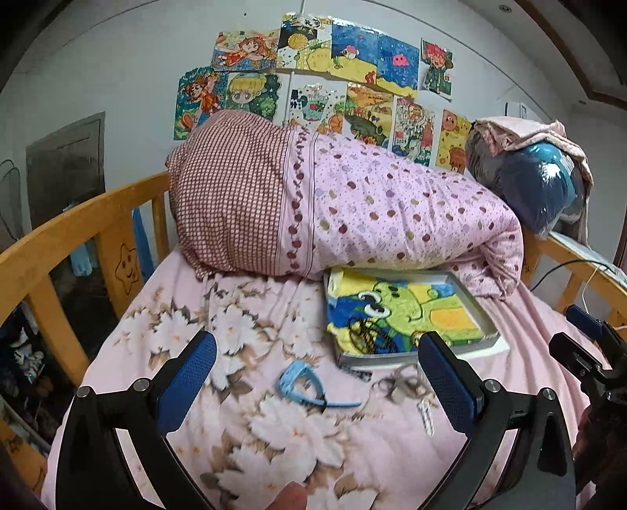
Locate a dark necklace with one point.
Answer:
(366,333)

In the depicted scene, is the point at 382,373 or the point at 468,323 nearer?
the point at 382,373

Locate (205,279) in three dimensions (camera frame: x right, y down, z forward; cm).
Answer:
(-23.0, 3.1, 47.4)

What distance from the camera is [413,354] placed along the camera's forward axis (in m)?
0.337

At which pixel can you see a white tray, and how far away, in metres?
(488, 319), 0.413 metres

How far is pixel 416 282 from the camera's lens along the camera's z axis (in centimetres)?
56.8

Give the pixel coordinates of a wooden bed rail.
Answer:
[78, 219]

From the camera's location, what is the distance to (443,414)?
0.262m

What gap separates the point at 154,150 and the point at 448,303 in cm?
132.5

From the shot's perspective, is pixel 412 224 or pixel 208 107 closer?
pixel 412 224

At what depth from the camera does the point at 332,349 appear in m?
0.373

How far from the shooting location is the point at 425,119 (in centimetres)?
104.5

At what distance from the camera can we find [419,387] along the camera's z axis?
306mm

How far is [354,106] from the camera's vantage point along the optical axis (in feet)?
3.188

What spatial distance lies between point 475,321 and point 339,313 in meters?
0.319

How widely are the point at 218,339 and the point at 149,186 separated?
38.7cm

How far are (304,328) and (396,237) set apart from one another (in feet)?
0.842

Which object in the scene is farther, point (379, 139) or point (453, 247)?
point (379, 139)

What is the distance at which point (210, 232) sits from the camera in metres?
0.442

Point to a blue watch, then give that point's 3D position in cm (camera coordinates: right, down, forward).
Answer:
[300, 382], at (-2.0, 16.5, 30.9)

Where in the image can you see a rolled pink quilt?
(353, 208)

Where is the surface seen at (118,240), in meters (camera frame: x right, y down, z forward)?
(-0.361, -0.044, 0.333)
